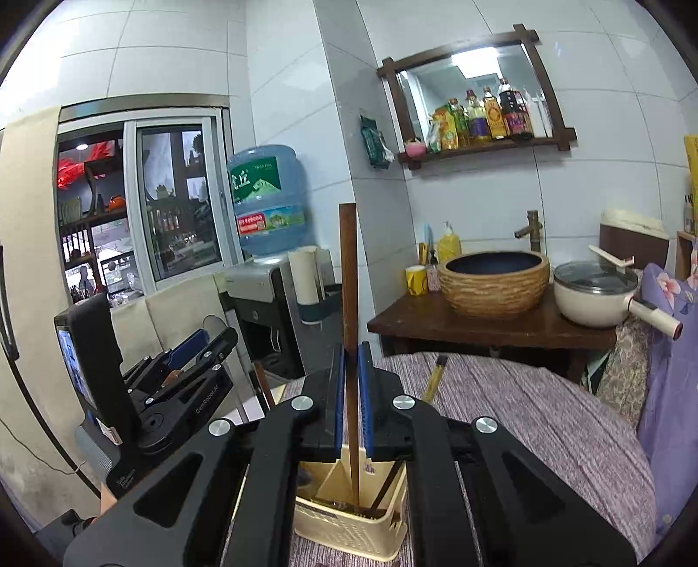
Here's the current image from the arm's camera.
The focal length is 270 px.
Could you estimate how far the purple-grey cloth at <524, 406> is from the camera, in millimetres? Roughly is fine. Digits only. 357
Is distance camera to the long brown wooden stick at <349, 271> smaller than 80 millimetres? no
From this vantage point, how far off is the woven basin at <493, 279>, in millimetres? Roughly is fine. Digits only. 632
How far off is the purple-grey cloth at <524, 406> from the long brown wooden stick at <349, 271>, in millimetres? Roughly is fine. Digits only. 451
Estimate, in the real 3D scene, the distance from the woven basin at <493, 279> to the spot at pixel <275, 182>. In millimetres, please. Roughly is fine. Digits only. 724
If I drew a straight line from the spot at pixel <286, 203> to the spot at pixel <164, 162>, how long would it be, in millimetres? Roughly is fine. Digits only. 590
What is the depth value of the spot at pixel <145, 223>, in millimetres? Roughly is fine. Digits only. 766
